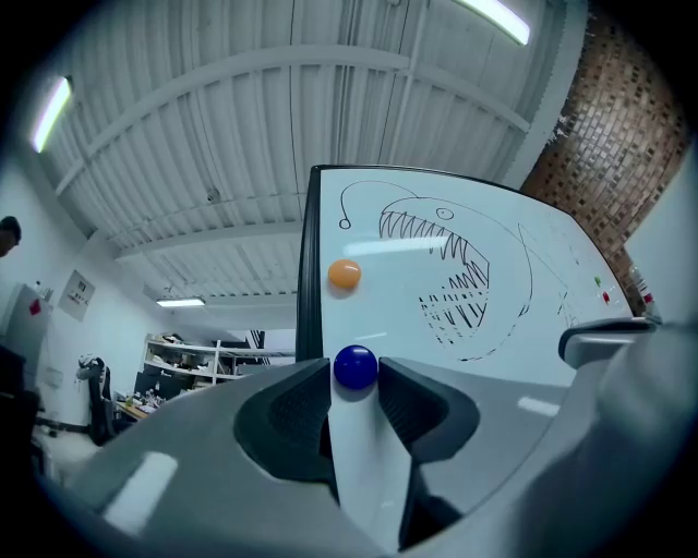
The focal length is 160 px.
For this image, determine the depth of the blue magnet at pixel column 357, row 367. Answer in a sentence.
Answer:
The blue magnet at pixel column 357, row 367 is at a depth of 105 millimetres.
Compute the depth of the surface at column 434, row 338 in camera coordinates. Answer in a sentence.
Answer:
The surface at column 434, row 338 sits 120 millimetres from the camera.
Using depth, how far is the blue magnet at pixel column 357, row 367 from the surface at column 223, row 221? Answer in a sentence.
Answer:
The estimated distance from the surface at column 223, row 221 to the blue magnet at pixel column 357, row 367 is 2116 millimetres.
Which one is less deep in the scene, the surface at column 435, row 268 or the surface at column 219, row 246? Answer in a sentence.
Answer:
In the comparison between the surface at column 435, row 268 and the surface at column 219, row 246, the closer to the camera is the surface at column 435, row 268.
What is the distance between the surface at column 238, row 235 and the surface at column 219, row 246, measured point to point? Answer in a sentence.
Answer:
The surface at column 238, row 235 and the surface at column 219, row 246 sit about 520 millimetres from each other.
What's the length of the vector from the surface at column 435, row 268 to the surface at column 323, row 270? Answer in a sentence.
Answer:
The segment joining the surface at column 435, row 268 and the surface at column 323, row 270 has a length of 115 millimetres.
Seen from the camera, which is farther off, the surface at column 307, row 208 or the surface at column 238, row 235? Answer in a sentence.
Answer:
As for the surface at column 307, row 208 and the surface at column 238, row 235, the farther away is the surface at column 238, row 235.
What's the z-distance of the surface at column 223, row 221 from the camera? Answer in a sentence.
Answer:
In camera coordinates, the surface at column 223, row 221 has a depth of 1509 millimetres.
